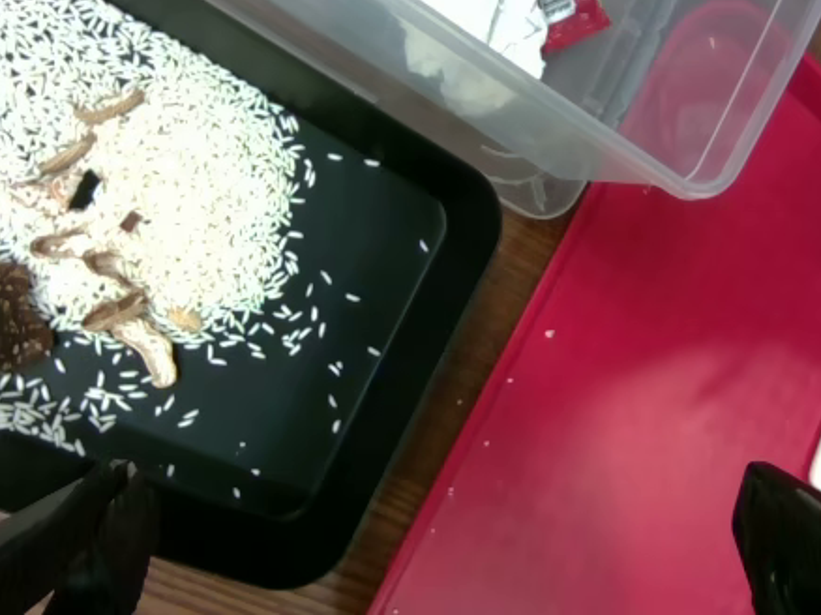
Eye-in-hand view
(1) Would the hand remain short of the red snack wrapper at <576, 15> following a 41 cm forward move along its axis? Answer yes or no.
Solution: No
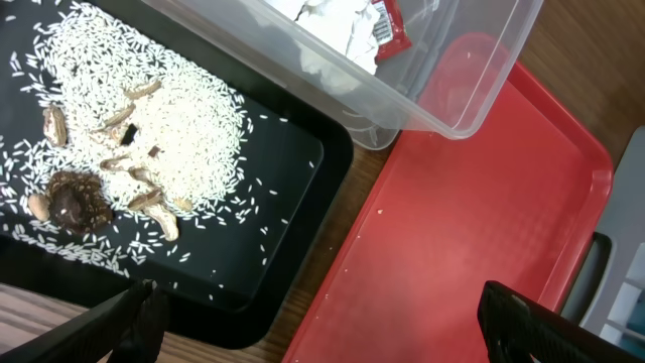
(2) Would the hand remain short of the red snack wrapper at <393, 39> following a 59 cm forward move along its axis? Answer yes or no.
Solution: No
